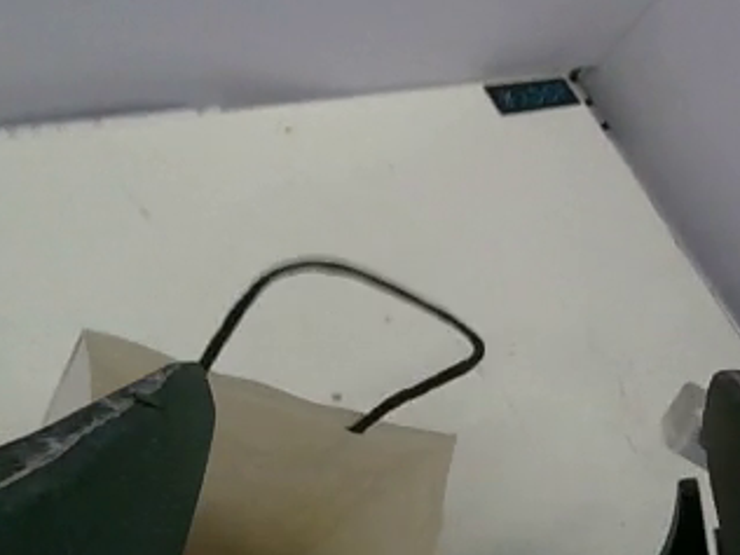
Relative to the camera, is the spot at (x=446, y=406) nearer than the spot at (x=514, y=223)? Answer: Yes.
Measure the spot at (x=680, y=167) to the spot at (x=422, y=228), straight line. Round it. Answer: Approx. 31cm.
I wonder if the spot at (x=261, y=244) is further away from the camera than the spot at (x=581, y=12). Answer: No.
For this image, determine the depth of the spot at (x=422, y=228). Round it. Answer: Approx. 68cm.
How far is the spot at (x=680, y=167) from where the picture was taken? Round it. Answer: Approx. 84cm.
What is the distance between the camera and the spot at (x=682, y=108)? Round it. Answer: Approx. 83cm.
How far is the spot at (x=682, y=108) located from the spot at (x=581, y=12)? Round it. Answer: Approx. 14cm.
